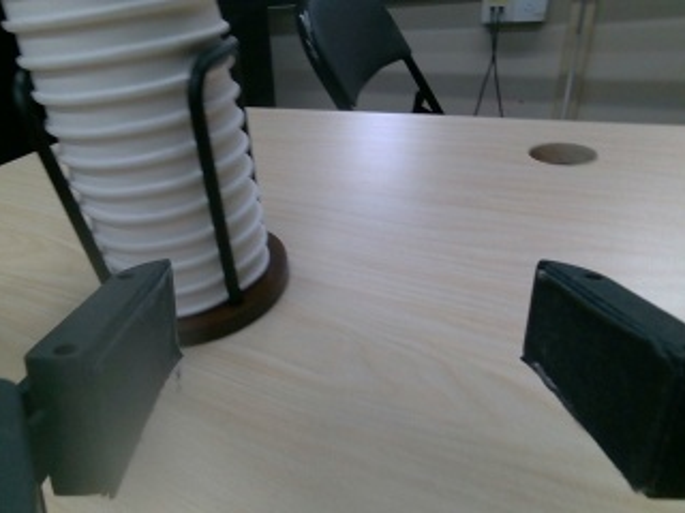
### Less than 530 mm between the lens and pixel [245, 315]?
yes

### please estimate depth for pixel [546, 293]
approximately 92 mm

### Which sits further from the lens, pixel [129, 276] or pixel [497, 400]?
pixel [497, 400]

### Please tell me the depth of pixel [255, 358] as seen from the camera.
approximately 215 mm

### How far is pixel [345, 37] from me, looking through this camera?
approximately 830 mm

